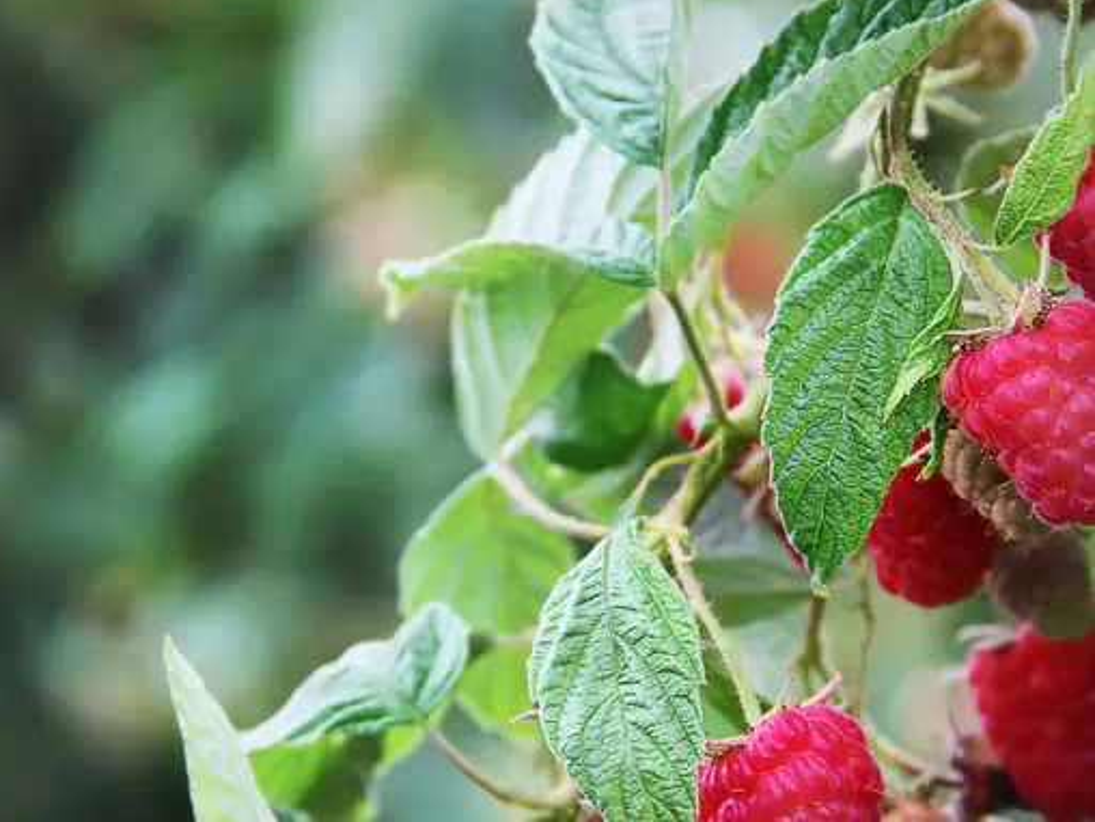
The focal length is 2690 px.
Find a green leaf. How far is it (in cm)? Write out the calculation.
Pixel: (850, 370)
Opposite edges: (815, 581), (884, 184)
Size in the image = √((884 − 815)² + (581 − 184)²) = 403 px
Physical size ≈ 5.0 cm
Distance = focal length × physical size ÷ size in the image = 2690 × 5.0 ÷ 403 = 33.4 cm
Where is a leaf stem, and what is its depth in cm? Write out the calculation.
Pixel: (712, 628)
Opposite edges: (667, 533), (757, 721)
Size in the image = √((757 − 667)² + (721 − 533)²) = 208 px
Physical size ≈ 2.7 cm
Distance = focal length × physical size ÷ size in the image = 2690 × 2.7 ÷ 208 = 34.9 cm
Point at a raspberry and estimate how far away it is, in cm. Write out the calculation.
Pixel: (930, 542)
Opposite edges: (897, 473), (958, 600)
Size in the image = √((958 − 897)² + (600 − 473)²) = 141 px
Physical size ≈ 2.0 cm
Distance = focal length × physical size ÷ size in the image = 2690 × 2.0 ÷ 141 = 38.2 cm
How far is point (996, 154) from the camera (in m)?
0.383
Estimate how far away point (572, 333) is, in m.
0.433
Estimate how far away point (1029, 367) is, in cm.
32.8
